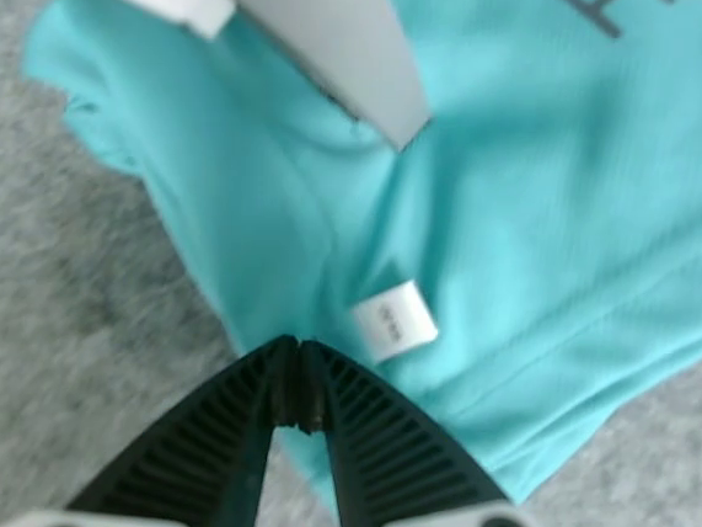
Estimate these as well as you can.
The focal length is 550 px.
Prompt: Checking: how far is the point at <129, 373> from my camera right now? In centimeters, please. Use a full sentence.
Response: In camera coordinates, the point at <129, 373> has a depth of 15.3 centimeters.

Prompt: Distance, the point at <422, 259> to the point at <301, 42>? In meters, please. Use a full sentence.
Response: In the real scene, the point at <422, 259> and the point at <301, 42> are separated by 0.053 meters, point to point.

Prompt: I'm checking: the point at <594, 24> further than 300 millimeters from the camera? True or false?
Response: false

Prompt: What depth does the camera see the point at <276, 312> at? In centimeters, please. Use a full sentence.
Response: The distance between the lens and the point at <276, 312> is 13.3 centimeters.

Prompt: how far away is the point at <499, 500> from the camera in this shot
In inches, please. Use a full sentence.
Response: From where the picture was taken, the point at <499, 500> is about 3.2 inches away.

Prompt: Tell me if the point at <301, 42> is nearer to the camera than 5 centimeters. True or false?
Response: false

